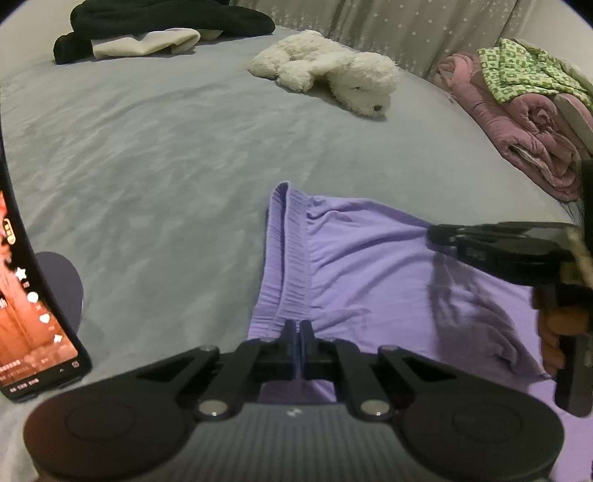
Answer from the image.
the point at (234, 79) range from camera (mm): 387
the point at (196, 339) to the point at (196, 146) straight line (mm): 193
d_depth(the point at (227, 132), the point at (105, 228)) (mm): 106
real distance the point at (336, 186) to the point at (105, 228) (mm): 214
